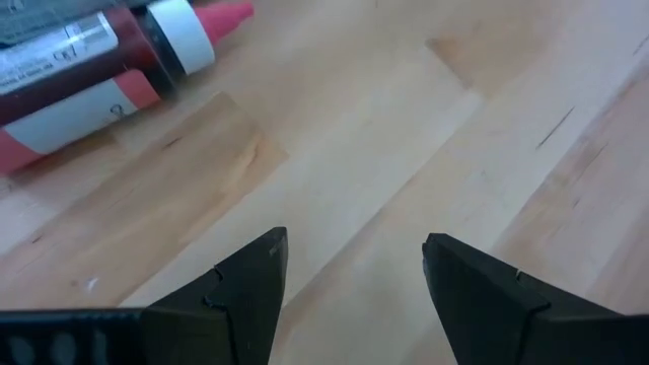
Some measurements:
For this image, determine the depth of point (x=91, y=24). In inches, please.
about 4.5 inches
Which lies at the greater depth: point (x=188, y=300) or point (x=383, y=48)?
point (x=383, y=48)
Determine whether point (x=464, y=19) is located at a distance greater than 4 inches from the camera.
yep
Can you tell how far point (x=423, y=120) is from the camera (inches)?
about 6.1 inches
